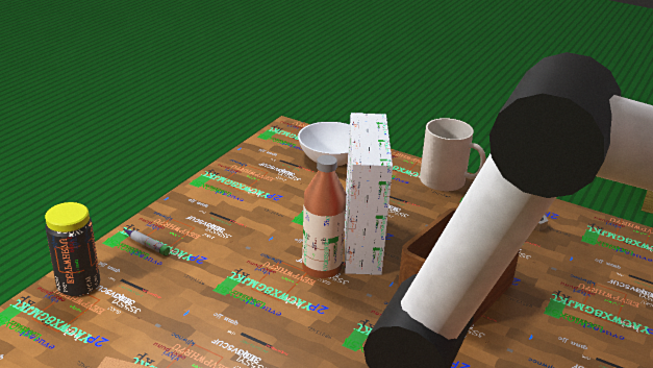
For my depth test, please say which of the bottle at (324, 221) and the bowl at (326, 141) is the farther object.
Answer: The bowl.
10 ft — is the surface at (393, 255) closer than that to the camera? Write 1 for yes and 0 for no.
Answer: 1
Can you tell me whether the surface at (287, 358) or the surface at (311, 131) is closer to the camera?
Answer: The surface at (287, 358).
The box at (367, 193) — depth? Roughly is fine.
Answer: Around 4 ft.
Range to the surface at (349, 367)? Roughly is fine.
Answer: Around 3 ft.
Estimate the distance from the camera to the surface at (406, 232). Roughly is fine.
Answer: Around 4 ft.
Distance of the surface at (244, 250) from the lens? Roughly is fine.
Answer: Around 4 ft.
